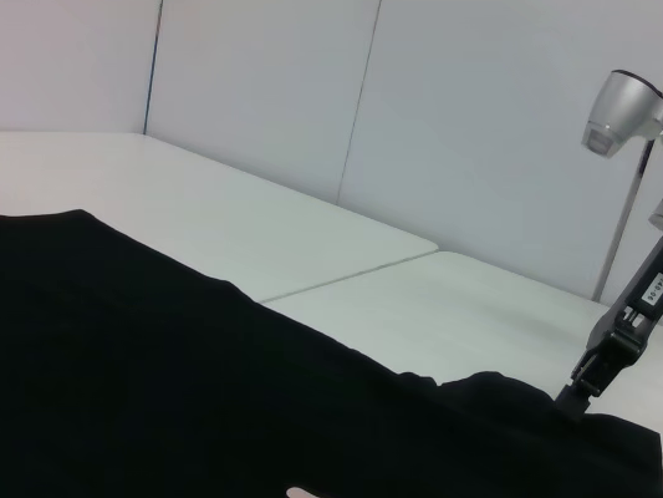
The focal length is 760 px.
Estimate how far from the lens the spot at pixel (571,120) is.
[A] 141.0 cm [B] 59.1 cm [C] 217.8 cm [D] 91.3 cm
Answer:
[D]
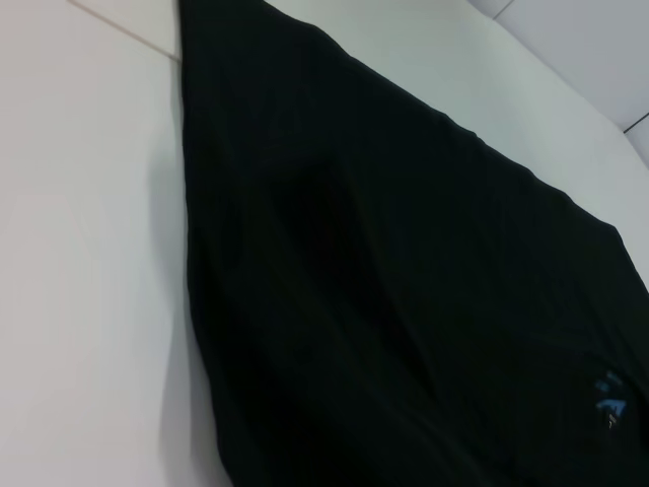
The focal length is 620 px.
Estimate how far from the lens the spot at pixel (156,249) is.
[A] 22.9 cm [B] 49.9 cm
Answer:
[A]
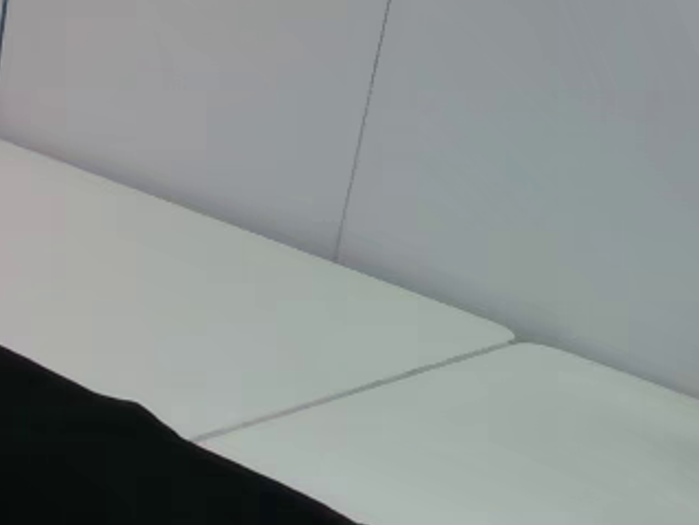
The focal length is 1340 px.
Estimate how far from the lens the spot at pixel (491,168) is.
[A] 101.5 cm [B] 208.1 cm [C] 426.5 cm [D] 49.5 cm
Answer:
[A]
